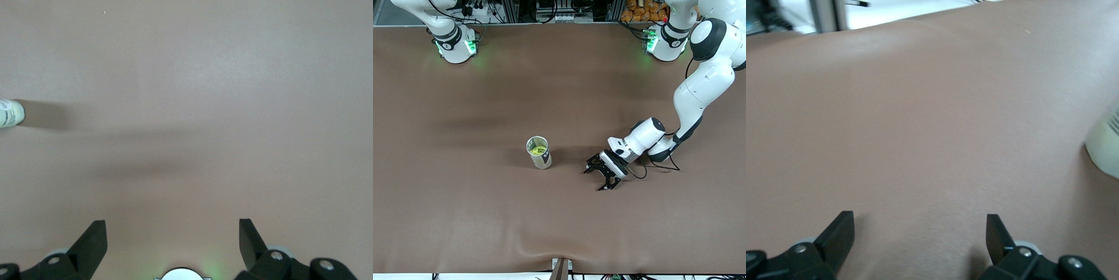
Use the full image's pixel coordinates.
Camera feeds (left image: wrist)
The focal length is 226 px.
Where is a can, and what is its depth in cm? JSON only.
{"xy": [10, 113], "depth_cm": 56.6}
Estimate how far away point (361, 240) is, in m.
0.679
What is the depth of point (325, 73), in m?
0.582
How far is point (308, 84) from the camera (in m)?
0.589
